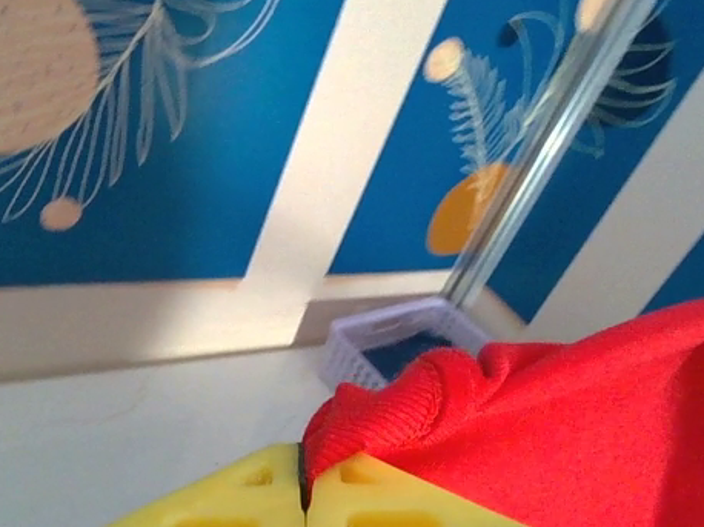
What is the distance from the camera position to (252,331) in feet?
2.627

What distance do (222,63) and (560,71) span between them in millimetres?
481

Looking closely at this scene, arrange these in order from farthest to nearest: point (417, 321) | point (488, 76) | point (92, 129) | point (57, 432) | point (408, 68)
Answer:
point (417, 321) → point (488, 76) → point (408, 68) → point (57, 432) → point (92, 129)

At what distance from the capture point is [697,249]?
74.4 centimetres

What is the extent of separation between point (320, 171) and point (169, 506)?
0.635m

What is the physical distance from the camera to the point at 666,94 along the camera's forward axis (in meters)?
0.764

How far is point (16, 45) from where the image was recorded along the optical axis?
438mm

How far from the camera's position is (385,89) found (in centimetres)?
66.9

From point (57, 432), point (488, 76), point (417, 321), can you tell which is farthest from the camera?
point (417, 321)

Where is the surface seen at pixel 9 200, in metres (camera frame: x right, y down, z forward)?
(-0.304, -0.056, 0.510)

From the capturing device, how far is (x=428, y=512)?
2.82 inches

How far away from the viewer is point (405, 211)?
0.818 m

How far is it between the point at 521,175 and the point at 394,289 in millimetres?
246

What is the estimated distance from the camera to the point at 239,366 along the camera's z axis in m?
0.787

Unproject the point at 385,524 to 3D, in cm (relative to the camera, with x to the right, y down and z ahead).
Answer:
(0.4, 3.1, 7.3)

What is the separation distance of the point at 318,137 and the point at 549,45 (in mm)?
331

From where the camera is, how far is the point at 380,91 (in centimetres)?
66.6

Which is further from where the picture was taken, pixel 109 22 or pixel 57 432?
pixel 57 432

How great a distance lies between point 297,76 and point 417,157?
0.223m

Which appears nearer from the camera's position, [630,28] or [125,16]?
[125,16]

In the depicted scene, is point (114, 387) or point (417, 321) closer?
point (114, 387)

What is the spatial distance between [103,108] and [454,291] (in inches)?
25.03

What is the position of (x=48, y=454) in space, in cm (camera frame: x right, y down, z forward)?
(-30.1, 18.9, 57.6)
